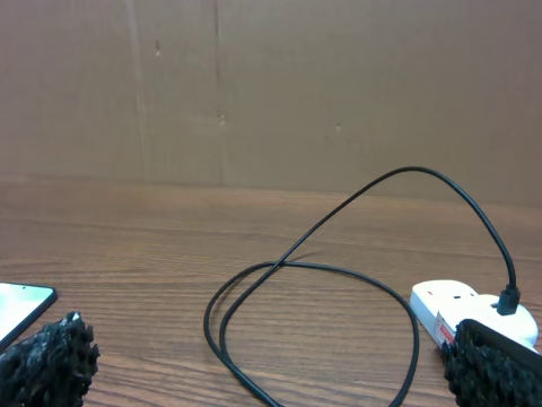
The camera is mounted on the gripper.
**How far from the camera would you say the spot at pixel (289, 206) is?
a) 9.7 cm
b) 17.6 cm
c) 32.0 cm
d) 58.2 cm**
d) 58.2 cm

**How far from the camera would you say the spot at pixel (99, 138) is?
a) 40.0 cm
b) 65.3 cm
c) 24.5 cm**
b) 65.3 cm

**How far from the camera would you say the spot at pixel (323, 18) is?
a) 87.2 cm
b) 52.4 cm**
b) 52.4 cm

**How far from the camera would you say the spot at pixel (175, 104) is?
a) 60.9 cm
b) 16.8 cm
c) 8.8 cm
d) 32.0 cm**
a) 60.9 cm

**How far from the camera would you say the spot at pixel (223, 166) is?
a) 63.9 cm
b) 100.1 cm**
a) 63.9 cm

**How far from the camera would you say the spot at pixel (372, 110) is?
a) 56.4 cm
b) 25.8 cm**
a) 56.4 cm

